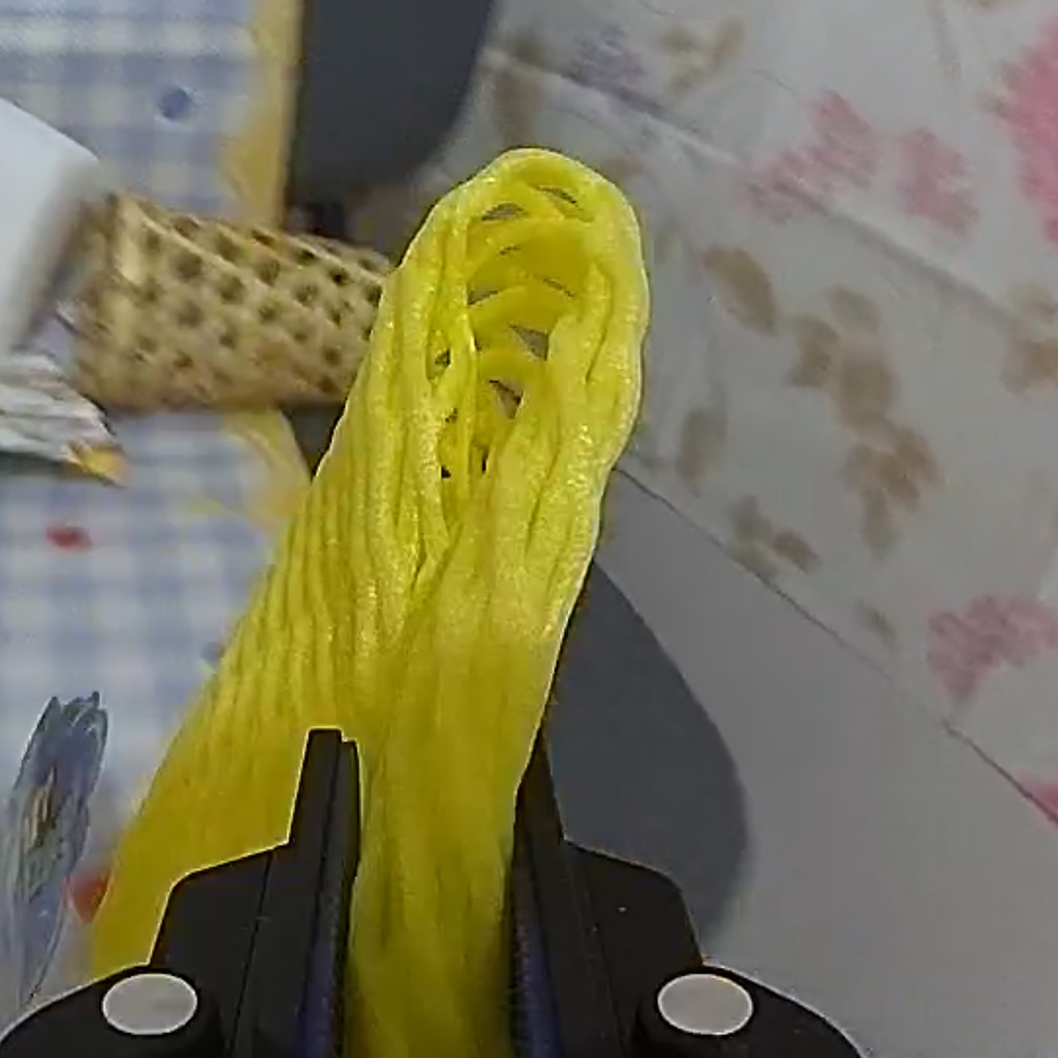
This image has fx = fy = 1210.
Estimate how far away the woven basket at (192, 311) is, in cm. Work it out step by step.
True span ≈ 7.7 cm
Edge pixels: (202, 407), (243, 228)
Apparent span = √((243 - 202)² + (407 - 228)²) = 184 px
Distance from the camera = focal length · true span / apparent span = 1210 · 7.7 / 184 = 50.6 cm
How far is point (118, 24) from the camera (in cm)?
48.8
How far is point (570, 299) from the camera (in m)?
0.13
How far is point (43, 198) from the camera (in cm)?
45.8
